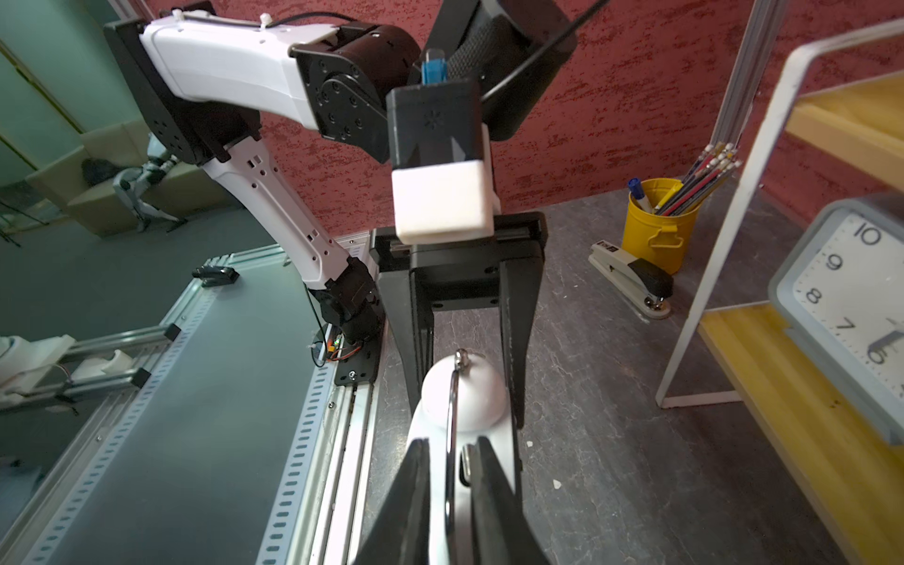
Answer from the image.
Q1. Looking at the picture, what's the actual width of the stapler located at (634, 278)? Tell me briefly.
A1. Roughly 6.2 centimeters.

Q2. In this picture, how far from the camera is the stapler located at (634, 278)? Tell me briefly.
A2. Estimated at 48.0 centimeters.

